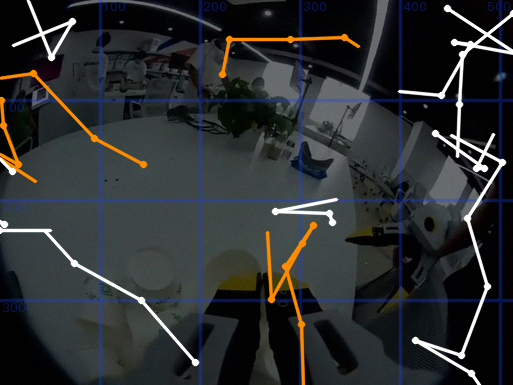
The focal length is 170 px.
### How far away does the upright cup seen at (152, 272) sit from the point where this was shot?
0.129 metres.

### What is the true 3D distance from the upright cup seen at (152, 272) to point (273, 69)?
6.333 metres.

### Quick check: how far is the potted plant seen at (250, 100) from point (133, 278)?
0.661 metres.

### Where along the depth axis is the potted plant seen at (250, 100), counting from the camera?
0.598 metres.

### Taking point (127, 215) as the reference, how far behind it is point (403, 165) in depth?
3.177 metres.

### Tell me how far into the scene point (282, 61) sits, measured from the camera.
4.533 metres.

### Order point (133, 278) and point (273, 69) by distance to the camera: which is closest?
Point (133, 278).

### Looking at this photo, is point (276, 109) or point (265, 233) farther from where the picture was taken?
Point (276, 109).

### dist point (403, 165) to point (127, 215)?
5.337 metres.

